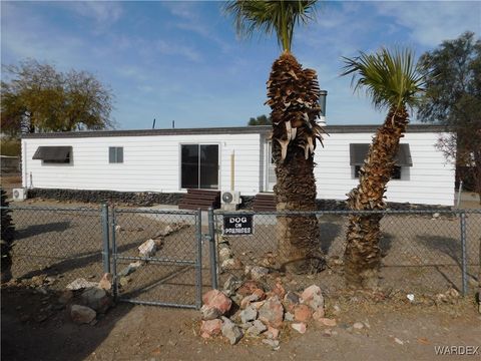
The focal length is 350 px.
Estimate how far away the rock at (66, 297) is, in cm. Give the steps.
Endpoints: (69, 290), (62, 304)
Real size ~ 18.9 cm
Apparent size = sqrt((69 - 62)**2 + (304 - 290)**2) = 16 px
Depth = focal length * real size / apparent size = 350 * 18.9 / 16 = 413.4 cm
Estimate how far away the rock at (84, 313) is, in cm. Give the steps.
Endpoints: (69, 313), (96, 313)
Real size ~ 29.0 cm
Apparent size = 96 - 69 = 27 px
Depth = focal length * real size / apparent size = 350 * 29.0 / 27 = 375.9 cm
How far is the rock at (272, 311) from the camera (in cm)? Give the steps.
Endpoints: (275, 296), (275, 327)
Real size ~ 33.3 cm
Apparent size = 327 - 296 = 31 px
Depth = focal length * real size / apparent size = 350 * 33.3 / 31 = 376.0 cm
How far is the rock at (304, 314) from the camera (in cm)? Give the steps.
Endpoints: (293, 313), (312, 313)
Real size ~ 20.6 cm
Apparent size = 312 - 293 = 19 px
Depth = focal length * real size / apparent size = 350 * 20.6 / 19 = 379.5 cm
